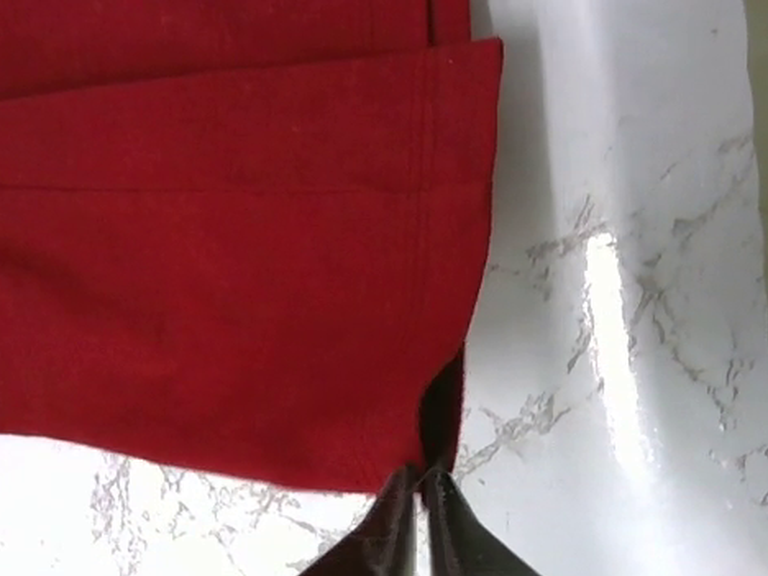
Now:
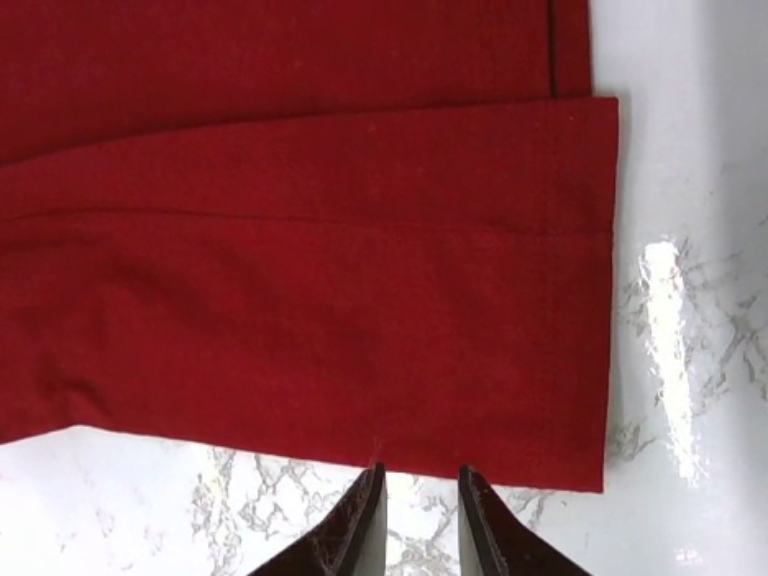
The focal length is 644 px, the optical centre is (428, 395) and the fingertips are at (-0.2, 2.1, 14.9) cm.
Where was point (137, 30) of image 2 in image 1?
out of view
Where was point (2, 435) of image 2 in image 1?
out of view
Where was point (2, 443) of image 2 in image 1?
out of view
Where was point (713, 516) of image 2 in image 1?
[632, 486]
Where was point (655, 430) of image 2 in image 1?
[569, 400]
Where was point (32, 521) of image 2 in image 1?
out of view
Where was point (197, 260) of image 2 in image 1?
[70, 240]
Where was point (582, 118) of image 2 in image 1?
[461, 64]
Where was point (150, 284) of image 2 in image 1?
[21, 269]
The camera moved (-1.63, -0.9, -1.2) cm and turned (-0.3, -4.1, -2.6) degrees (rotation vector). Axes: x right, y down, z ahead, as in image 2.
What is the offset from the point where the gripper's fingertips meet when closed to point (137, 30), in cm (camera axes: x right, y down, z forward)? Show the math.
In image 1: out of view, so can't triangulate
Depth ≈ 21.4 cm
Right of the camera ≈ -9.8 cm
Down from the camera ≈ -12.3 cm
From the fingertips = (right, down, depth) - fingertips = (-9.8, -12.3, 21.4) - (-0.2, 2.1, 14.9) = (-9.6, -14.4, 6.5) cm
If I closed now, would that point be between the fingertips? no
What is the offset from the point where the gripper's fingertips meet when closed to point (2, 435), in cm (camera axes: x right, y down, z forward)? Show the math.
In image 1: out of view, so can't triangulate
Depth ≈ 26.3 cm
Right of the camera ≈ -17.6 cm
Down from the camera ≈ 1.7 cm
From the fingertips = (right, down, depth) - fingertips = (-17.6, 1.7, 26.3) - (-0.2, 2.1, 14.9) = (-17.4, -0.4, 11.4) cm
If I closed now, would that point be between the fingertips? no
